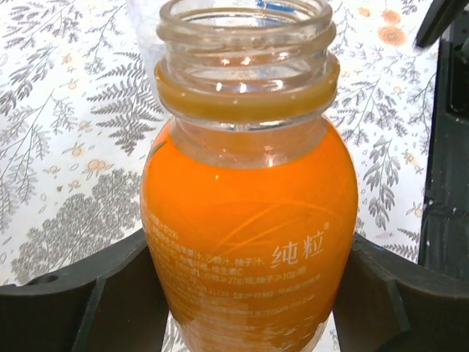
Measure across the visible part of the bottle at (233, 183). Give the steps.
Actual size ≈ 5.5 cm
Endpoints: (141, 183), (356, 183)
Size in the image = 356 - 141 = 215 px
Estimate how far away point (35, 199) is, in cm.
30.1
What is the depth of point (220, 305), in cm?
8.3
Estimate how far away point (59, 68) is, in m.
0.372
